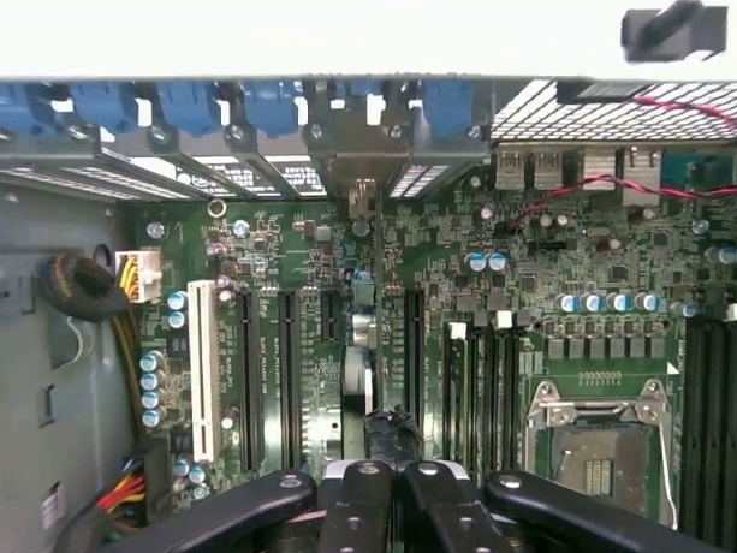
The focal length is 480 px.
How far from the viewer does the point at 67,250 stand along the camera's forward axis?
0.19 m

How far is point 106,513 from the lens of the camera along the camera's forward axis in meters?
0.19

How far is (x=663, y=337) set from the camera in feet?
0.79

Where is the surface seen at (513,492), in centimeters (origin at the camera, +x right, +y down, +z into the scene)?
(3.0, 4.5, 9.7)

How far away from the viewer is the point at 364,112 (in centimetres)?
12.2

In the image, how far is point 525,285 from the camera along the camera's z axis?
0.24 m

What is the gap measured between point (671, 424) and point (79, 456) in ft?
0.92

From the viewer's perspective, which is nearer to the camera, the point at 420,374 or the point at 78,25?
the point at 78,25

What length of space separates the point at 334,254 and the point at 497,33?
0.16m

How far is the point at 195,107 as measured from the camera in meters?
0.11

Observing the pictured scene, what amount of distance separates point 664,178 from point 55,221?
27.1 cm

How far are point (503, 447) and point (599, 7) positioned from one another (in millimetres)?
208

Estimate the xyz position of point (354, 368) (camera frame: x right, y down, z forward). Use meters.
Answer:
(-0.005, 0.034, 0.176)

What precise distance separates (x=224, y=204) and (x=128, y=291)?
6.0 cm

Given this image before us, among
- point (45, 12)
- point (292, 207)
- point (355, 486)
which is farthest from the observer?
point (292, 207)

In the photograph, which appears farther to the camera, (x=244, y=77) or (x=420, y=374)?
(x=420, y=374)

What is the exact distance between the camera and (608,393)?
240 millimetres

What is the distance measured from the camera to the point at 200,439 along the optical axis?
8.79 inches

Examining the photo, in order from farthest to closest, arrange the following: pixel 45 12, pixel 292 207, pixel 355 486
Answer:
pixel 292 207
pixel 355 486
pixel 45 12

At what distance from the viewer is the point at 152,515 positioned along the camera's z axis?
8.44 inches

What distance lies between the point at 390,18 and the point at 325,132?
45 millimetres

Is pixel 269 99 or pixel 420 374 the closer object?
pixel 269 99

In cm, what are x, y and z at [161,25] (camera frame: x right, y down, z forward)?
(-3.5, -4.3, 8.0)
